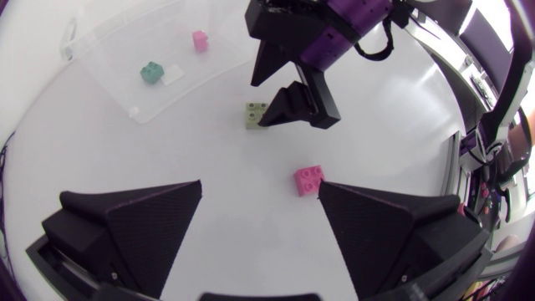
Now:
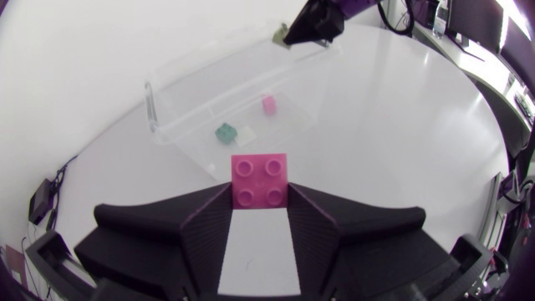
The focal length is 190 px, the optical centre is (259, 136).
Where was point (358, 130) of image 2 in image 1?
hidden
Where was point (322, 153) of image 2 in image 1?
[257, 87]
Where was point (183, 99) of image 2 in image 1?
[113, 48]
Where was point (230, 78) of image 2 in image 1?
[163, 23]
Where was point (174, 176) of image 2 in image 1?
[97, 127]
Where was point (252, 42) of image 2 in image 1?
out of view
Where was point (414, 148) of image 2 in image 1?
[362, 90]
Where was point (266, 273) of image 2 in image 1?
[201, 230]
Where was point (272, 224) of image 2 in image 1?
[201, 167]
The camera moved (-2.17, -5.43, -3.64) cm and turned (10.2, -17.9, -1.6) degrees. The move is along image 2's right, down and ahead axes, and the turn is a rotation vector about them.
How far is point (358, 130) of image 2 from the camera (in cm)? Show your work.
Match in image 1: hidden, so can't triangulate
Depth ≈ 34.6 cm
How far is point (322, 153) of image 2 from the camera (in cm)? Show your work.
Match in image 1: (257, 87)
Lens distortion: small
Corrected for the turn = (257, 87) rotated by (-10.2, 17.9, 1.6) degrees = (318, 121)
Disparity in y = 121 - 153 = -32 px
Pixels from centre = 121 - 136 = -15 px
Depth = (focal length × move down - pixels from centre × move ahead) / disparity = (190 × (-5.43) - (-15) × (-3.64)) / (-32) = (-1031.7 - 54.6) / (-32) = -1086.3 / (-32) = 33.9 cm
